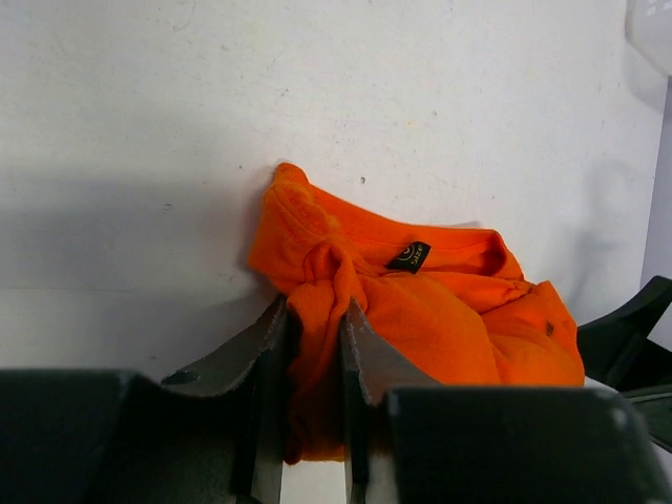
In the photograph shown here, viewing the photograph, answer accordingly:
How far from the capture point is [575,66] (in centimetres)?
33.7

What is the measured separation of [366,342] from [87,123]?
0.313 ft

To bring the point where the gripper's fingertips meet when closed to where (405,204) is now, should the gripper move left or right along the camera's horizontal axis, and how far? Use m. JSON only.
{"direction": "right", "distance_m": 0.042}

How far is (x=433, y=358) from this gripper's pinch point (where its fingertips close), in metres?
0.049

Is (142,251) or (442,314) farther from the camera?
(442,314)

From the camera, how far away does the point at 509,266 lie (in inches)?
10.05

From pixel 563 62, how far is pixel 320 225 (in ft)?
0.962

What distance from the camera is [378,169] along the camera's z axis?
0.193 m

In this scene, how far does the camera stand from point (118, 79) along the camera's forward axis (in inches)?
4.53

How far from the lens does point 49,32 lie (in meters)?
0.104

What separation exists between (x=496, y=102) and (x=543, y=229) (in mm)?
126

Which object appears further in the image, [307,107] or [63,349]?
[307,107]

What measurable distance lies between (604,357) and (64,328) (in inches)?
14.73

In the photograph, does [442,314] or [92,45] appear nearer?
[92,45]

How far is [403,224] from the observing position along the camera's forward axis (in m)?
0.197

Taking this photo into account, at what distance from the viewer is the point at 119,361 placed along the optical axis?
0.408 feet

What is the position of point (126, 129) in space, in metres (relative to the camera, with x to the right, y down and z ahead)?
(-0.060, -0.036, 0.118)

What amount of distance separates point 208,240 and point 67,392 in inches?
4.31

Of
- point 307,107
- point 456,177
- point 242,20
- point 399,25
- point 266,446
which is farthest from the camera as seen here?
point 456,177

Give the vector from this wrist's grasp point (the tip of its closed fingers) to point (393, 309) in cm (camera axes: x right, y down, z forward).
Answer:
(2.9, 0.3, 1.0)

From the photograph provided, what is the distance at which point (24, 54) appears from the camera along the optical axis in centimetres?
10.1

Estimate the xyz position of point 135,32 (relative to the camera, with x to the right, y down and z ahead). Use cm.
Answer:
(-5.7, -6.4, 11.7)

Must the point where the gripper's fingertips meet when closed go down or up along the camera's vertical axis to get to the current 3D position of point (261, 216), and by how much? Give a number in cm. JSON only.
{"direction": "up", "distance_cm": 3.1}

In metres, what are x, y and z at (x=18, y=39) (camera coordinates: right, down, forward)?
(-0.078, -0.053, 0.100)

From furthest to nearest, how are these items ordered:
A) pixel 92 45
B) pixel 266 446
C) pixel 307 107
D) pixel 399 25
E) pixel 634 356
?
pixel 634 356, pixel 399 25, pixel 307 107, pixel 92 45, pixel 266 446

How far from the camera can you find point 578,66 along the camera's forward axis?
34.0 cm

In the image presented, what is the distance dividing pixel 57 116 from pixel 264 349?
0.082m
